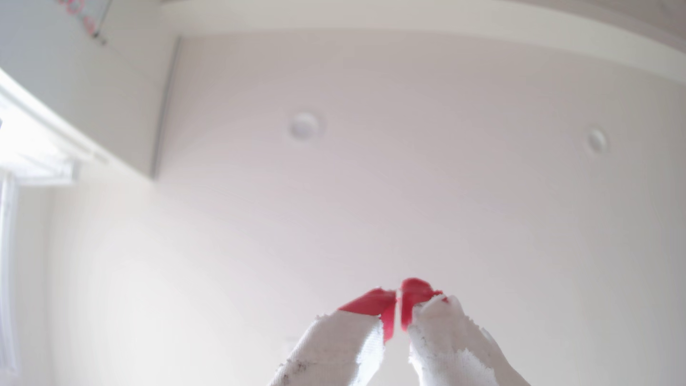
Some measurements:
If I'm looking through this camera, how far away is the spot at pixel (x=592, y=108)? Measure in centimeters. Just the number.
71.4
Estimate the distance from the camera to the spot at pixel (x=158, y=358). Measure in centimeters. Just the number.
68.2
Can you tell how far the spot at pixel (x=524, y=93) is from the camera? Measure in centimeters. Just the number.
71.6
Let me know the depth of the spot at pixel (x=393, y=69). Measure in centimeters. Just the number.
72.0
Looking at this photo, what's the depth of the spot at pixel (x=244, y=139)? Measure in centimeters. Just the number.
71.0
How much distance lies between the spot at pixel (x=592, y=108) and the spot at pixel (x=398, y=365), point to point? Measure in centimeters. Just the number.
57.9
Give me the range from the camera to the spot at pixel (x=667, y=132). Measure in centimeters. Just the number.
71.0
